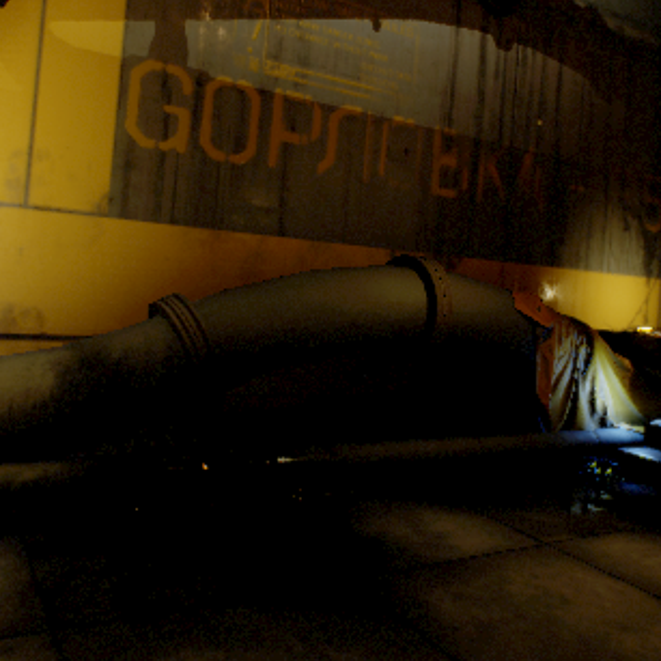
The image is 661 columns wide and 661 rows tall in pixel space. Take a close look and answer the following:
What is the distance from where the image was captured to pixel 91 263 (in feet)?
19.1

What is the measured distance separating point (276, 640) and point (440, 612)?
2.85ft

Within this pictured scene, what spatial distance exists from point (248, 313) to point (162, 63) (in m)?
2.49

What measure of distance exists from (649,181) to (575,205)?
60.5 inches

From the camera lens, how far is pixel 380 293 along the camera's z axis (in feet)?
19.3

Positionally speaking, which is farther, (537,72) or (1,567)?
(537,72)

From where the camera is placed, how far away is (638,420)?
7.56 m

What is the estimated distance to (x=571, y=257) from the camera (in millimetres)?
8850

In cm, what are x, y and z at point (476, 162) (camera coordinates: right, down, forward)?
(170, -200, 789)

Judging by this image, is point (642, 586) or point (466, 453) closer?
point (642, 586)

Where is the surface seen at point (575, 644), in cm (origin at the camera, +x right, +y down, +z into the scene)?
(113, 142, 336)

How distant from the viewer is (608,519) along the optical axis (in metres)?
5.22

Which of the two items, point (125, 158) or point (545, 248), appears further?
point (545, 248)

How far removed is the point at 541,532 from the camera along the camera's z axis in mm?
4820

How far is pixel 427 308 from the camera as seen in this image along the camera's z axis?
242 inches

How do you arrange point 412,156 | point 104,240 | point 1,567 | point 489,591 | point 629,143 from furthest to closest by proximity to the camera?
point 629,143 > point 412,156 > point 104,240 > point 489,591 > point 1,567

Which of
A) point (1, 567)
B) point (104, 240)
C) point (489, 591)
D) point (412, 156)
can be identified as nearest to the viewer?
point (1, 567)

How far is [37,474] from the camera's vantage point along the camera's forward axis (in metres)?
4.23

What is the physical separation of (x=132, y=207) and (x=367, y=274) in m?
2.14

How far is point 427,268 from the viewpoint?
6188mm

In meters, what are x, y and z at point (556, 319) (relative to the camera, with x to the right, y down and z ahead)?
(2.34, -0.16, 7.22)

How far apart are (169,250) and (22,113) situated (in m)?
1.65

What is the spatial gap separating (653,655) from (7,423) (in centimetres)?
381
